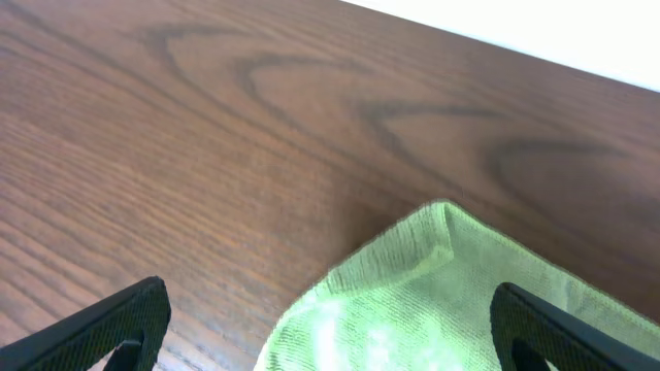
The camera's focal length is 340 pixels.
Question: I'm trying to aim at the cloth at pixel [393, 314] — tell me the sideways and up/down shift.
A) left by 4 cm, down by 8 cm
B) left by 4 cm, up by 8 cm
C) right by 4 cm, up by 8 cm
D) right by 4 cm, down by 8 cm
Answer: D

Question: How far does the TCP still need to travel forward to reach the level of the cloth at pixel [393, 314]?
A) 8 cm
B) 1 cm
C) 4 cm
D) 2 cm
Answer: A

